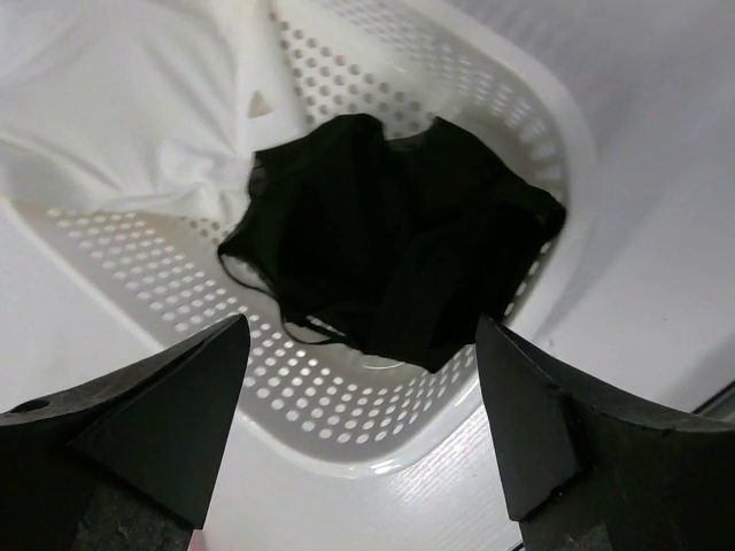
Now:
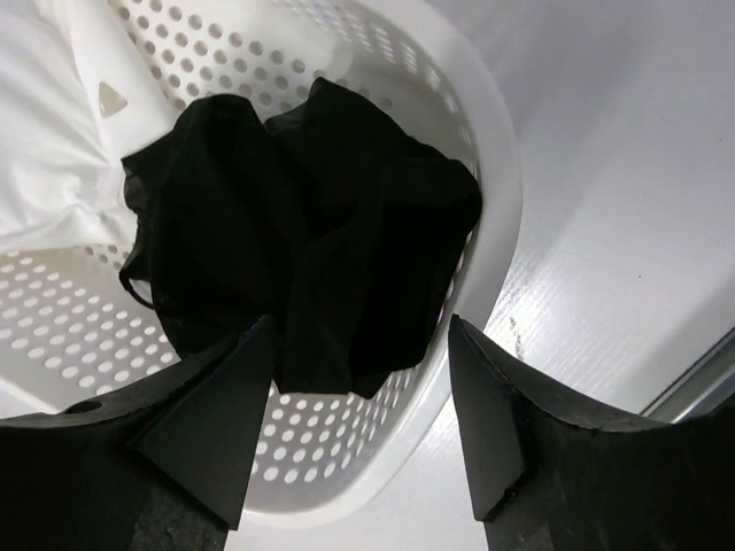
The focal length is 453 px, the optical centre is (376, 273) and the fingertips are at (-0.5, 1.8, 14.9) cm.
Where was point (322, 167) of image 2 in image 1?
[429, 182]
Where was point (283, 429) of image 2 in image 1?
[336, 402]
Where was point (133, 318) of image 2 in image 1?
[219, 287]
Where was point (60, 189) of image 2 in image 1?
[192, 169]
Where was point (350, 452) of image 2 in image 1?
[402, 423]
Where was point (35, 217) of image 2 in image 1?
[164, 187]
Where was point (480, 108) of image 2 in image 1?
[576, 150]
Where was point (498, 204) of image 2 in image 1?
[576, 225]
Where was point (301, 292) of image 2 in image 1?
[406, 268]
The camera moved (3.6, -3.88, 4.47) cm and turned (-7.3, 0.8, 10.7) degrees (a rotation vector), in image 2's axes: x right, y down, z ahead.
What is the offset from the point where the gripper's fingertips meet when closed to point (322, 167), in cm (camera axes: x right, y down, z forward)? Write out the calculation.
Match in image 1: (429, 182)
Lens distortion: small
Without the rotation = (429, 182) rotated by (7.3, -0.8, -10.7) degrees = (400, 112)
Shift in x = 400 − 322 = 78 px
Pixels from centre = 400 − 376 = 24 px
Depth = (focal length × move right − pixels from centre × move ahead) / shift = (453 × 3.6 − 24 × 4.47) / 78 = (1630.8 − 107.28) / 78 = 1523.52 / 78 = 19.5 cm
Right of the camera = (x − centre x) × depth / focal length = (322 − 376) × 19.5 / 453 = -2.3 cm
Down from the camera = (y − centre y) × depth / focal length = (167 − 273) × 19.5 / 453 = -4.6 cm
Offset = (right, down, depth) − fingertips = (-2.3, -4.6, 19.5) − (-0.5, 1.8, 14.9) = (-1.8, -6.4, 4.6) cm
Would closing now pinch that exact spot? no
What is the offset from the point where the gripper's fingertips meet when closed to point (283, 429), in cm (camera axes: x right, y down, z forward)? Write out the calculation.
Match in image 1: (336, 402)
Lens distortion: small
Without the rotation = (336, 402) rotated by (7.3, -0.8, -10.7) degrees = (350, 347)
Shift in y = 347 − 429 = -82 px
Pixels from centre = 347 − 273 = 74 px
Depth = (focal length × move down − pixels from centre × move ahead) / shift = (453 × (-3.88) − 74 × 4.47) / (-82) = (-1757.64 − 330.78) / (-82) = -2088.42 / (-82) = 25.5 cm
Right of the camera = (x − centre x) × depth / focal length = (283 − 376) × 25.5 / 453 = -5.2 cm
Down from the camera = (y − centre y) × depth / focal length = (429 − 273) × 25.5 / 453 = 8.8 cm
Offset = (right, down, depth) − fingertips = (-5.2, 8.8, 25.5) − (-0.5, 1.8, 14.9) = (-4.7, 7.0, 10.6) cm
Would closing now pinch that exact spot? no
